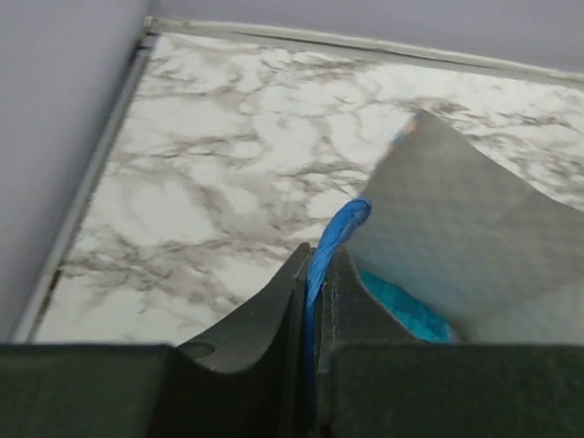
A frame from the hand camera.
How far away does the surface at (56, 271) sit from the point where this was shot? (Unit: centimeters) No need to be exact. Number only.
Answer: 55
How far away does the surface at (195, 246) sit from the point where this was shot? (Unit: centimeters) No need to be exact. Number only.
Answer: 56
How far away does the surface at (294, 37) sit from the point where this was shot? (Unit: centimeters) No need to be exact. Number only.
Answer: 73
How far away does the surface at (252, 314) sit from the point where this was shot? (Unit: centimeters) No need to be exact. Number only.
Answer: 9
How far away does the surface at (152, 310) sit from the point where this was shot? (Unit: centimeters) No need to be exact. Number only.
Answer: 53
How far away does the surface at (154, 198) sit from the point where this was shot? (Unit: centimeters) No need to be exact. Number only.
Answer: 59
